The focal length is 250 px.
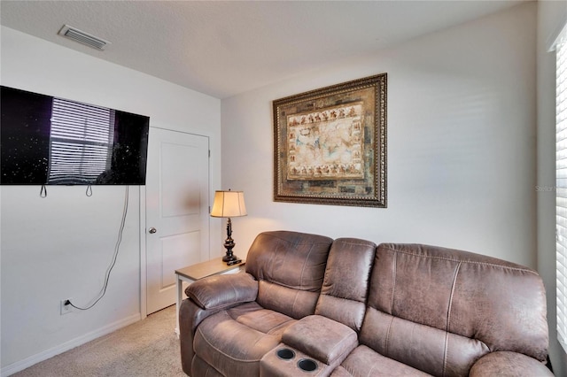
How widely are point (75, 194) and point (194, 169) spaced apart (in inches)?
47.2

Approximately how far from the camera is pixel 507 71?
1.64 metres

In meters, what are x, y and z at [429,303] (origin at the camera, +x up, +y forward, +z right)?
(-0.63, 1.37, 0.80)

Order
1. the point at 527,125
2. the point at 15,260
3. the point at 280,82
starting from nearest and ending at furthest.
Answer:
the point at 527,125 < the point at 15,260 < the point at 280,82

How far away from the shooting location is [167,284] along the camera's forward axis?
2.86 m

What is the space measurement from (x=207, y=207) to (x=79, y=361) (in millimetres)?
1826

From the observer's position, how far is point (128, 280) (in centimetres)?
253

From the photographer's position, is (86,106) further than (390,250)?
Yes

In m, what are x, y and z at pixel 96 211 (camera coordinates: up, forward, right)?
(-0.21, 2.30, -1.74)

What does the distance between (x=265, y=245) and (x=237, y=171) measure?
50.1 inches

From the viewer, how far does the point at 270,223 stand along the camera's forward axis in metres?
2.84

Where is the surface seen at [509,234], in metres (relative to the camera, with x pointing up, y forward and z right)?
(-0.31, 1.65, 1.50)

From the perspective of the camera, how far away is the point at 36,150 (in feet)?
6.33

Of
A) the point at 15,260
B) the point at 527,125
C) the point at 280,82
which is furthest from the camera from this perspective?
the point at 280,82

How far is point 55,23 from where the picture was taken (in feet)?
5.85

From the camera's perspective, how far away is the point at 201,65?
239 cm

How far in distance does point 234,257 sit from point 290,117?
5.26 ft

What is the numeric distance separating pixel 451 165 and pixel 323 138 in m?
1.08

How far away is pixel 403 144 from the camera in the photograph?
2018 mm

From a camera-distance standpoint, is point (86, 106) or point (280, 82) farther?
point (280, 82)

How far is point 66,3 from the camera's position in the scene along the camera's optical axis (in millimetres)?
1586

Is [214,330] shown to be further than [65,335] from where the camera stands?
No

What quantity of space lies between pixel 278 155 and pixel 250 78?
884 mm
